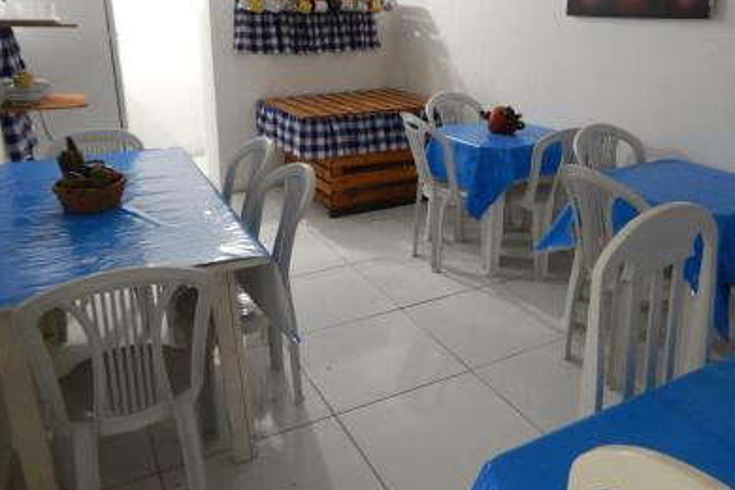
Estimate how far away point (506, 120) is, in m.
3.19
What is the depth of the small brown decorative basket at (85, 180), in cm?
187.8
